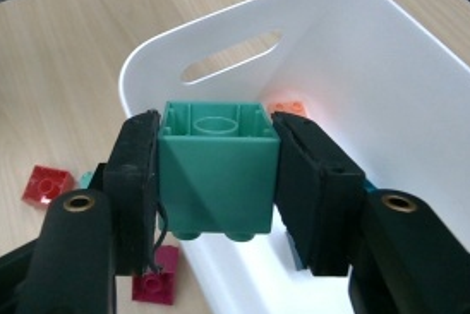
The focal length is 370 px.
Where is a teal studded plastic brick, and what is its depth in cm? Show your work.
Position in the image: (215, 169)
Opposite edges: (218, 102), (218, 232)
Size in pixels = 232 − 102 = 130 px
Physical size ≈ 3.3 cm
Depth = focal length × physical size / size in pixels = 370 × 3.3 / 130 = 9.4 cm
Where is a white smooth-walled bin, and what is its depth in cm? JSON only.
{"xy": [421, 108], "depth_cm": 24.3}
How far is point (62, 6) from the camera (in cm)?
44.2
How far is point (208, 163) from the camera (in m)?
0.087
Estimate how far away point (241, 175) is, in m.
0.087
